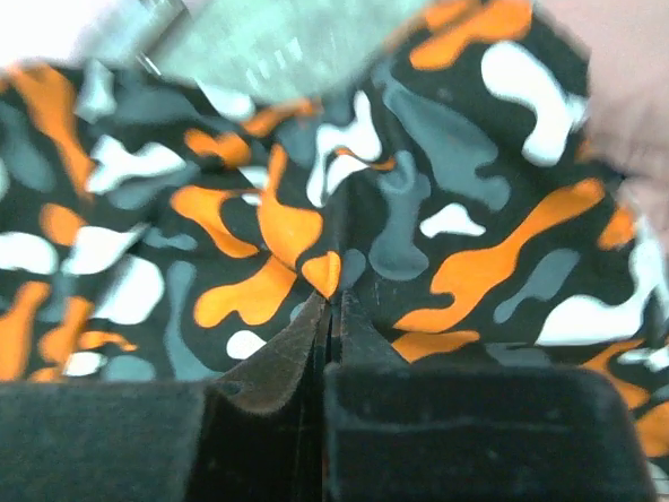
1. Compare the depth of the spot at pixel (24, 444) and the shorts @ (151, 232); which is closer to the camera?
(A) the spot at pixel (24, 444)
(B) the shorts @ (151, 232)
(A) the spot at pixel (24, 444)
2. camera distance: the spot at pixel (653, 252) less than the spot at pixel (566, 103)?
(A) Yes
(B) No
(B) No
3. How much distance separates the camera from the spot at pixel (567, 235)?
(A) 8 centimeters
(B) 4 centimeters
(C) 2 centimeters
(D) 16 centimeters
(D) 16 centimeters
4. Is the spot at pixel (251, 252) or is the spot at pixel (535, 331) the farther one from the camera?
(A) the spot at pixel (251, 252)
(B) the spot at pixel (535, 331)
(A) the spot at pixel (251, 252)
